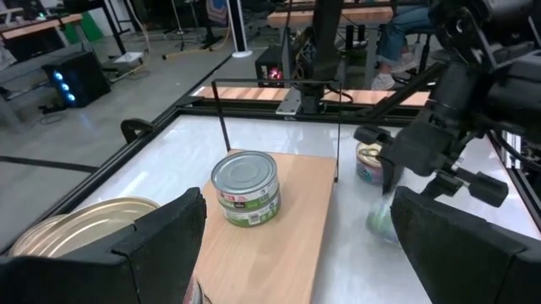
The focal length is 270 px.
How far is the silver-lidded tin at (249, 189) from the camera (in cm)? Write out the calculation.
Actual size ≈ 10.1 cm
Endpoints: (237, 152), (260, 223)
Apparent size = √((260 - 237)² + (223 - 152)²) = 75 px
Distance = focal length · actual size / apparent size = 270 · 10.1 / 75 = 36.4 cm
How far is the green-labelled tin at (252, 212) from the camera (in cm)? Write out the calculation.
Actual size ≈ 7.3 cm
Endpoints: (226, 219), (279, 206)
Apparent size = √((279 - 226)² + (219 - 206)²) = 55 px
Distance = focal length · actual size / apparent size = 270 · 7.3 / 55 = 35.8 cm
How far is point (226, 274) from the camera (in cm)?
31.9
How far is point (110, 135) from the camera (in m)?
2.781
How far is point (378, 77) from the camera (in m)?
2.250
